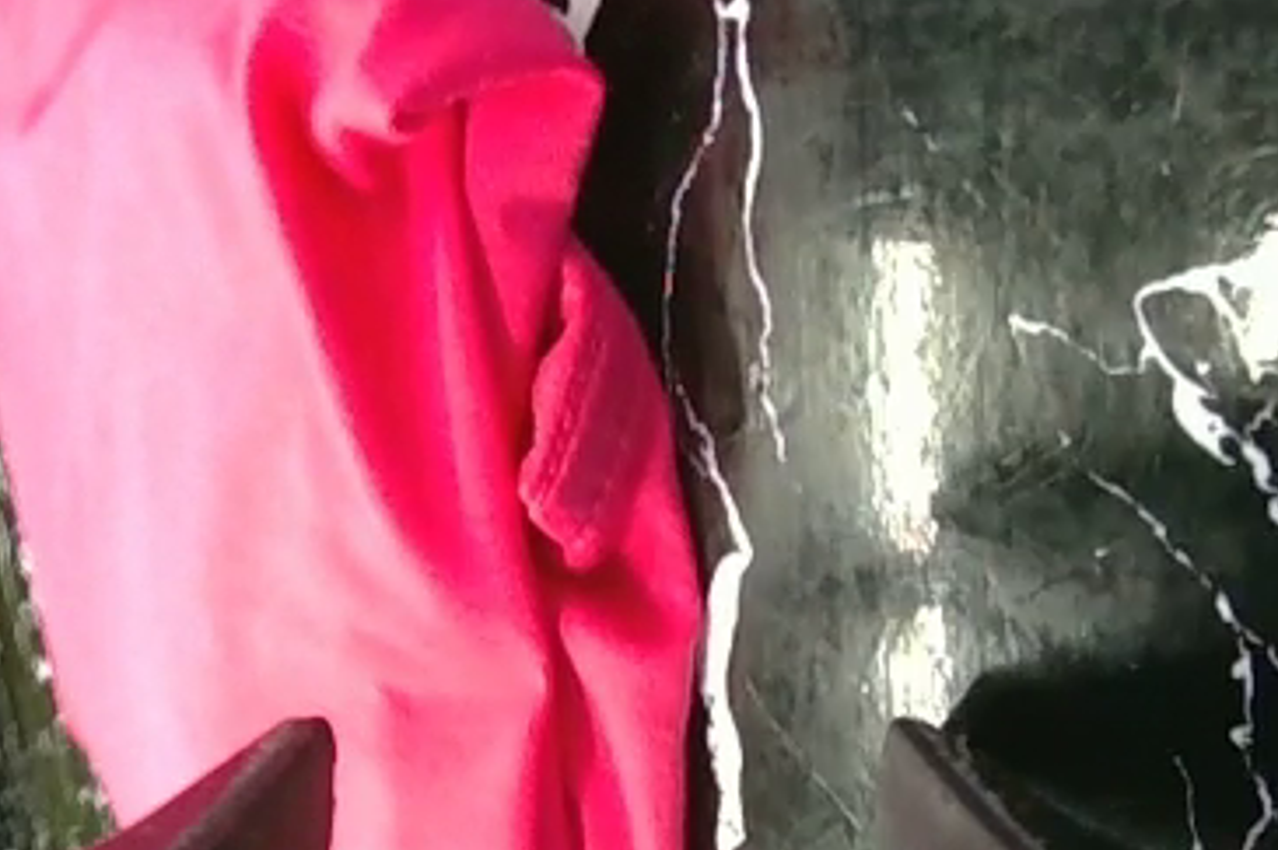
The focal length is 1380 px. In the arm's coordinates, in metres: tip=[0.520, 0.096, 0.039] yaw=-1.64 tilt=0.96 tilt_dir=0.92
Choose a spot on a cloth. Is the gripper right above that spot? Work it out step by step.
Cloth: at (337, 445)
Where the gripper would land: (792, 664)
Gap right in the picture ≈ -0.044 m
Gap up in the picture ≈ 0.025 m
Picture right, in the arm's axes = (cos(yaw), sin(yaw)) = (cos(-1.64), sin(-1.64)) = (-0.069, -0.998)
Picture up, in the arm's axes = (-sin(yaw), cos(yaw)) = (0.998, -0.069)
Move = gap right × picture right + gap up × picture up = -0.044 × (-0.069, -0.998) + 0.025 × (0.998, -0.069) = (0.028, 0.042) m
Goal = tip + move = (0.520, 0.096) + (0.028, 0.042) = (0.548, 0.138) m
Length of the move = √(0.028² + 0.042²) = 0.050 m
Lined up (within 0.02 m)? 0.050 ≥ 0.02, so no
